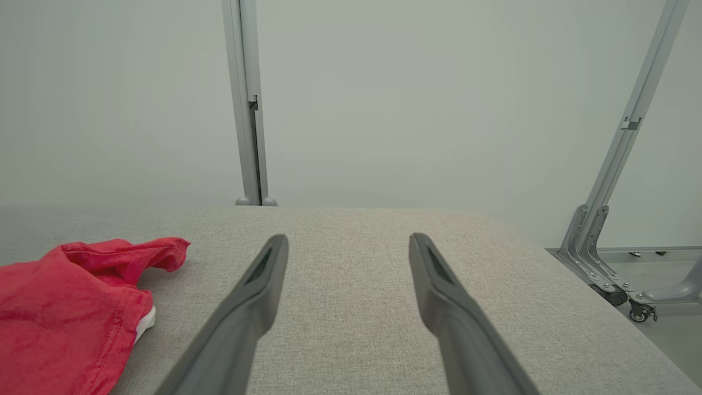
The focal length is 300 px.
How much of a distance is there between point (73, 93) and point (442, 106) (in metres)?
0.893

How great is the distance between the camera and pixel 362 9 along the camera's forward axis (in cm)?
67.9

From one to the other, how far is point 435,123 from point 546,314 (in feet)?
1.911

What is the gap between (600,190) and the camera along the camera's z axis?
90.5 centimetres

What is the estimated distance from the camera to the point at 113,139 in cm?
73.9

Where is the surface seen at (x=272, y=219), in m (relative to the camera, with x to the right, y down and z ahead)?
(-0.117, 0.033, 0.440)

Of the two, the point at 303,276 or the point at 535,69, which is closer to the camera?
the point at 303,276

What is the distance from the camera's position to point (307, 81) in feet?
2.384

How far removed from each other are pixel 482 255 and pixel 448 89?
50.9cm

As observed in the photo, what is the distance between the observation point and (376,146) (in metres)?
0.804

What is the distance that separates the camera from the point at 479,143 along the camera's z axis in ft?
2.703

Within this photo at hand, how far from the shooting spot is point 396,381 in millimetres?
214

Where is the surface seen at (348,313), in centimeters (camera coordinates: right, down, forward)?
(-0.3, 10.6, 26.8)

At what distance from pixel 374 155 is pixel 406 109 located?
13.8 cm

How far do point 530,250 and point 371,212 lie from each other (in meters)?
0.238

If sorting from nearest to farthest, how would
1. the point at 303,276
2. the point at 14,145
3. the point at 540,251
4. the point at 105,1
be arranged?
the point at 303,276 < the point at 540,251 < the point at 105,1 < the point at 14,145

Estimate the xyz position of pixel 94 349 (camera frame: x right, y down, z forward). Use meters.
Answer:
(-0.168, 0.099, 0.181)

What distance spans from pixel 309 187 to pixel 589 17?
2.597ft

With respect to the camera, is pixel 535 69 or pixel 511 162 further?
pixel 511 162

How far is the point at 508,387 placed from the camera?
0.182 ft

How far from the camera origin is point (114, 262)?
23.5 centimetres

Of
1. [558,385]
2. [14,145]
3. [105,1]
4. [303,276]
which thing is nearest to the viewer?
[558,385]

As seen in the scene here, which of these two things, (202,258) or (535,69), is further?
(535,69)
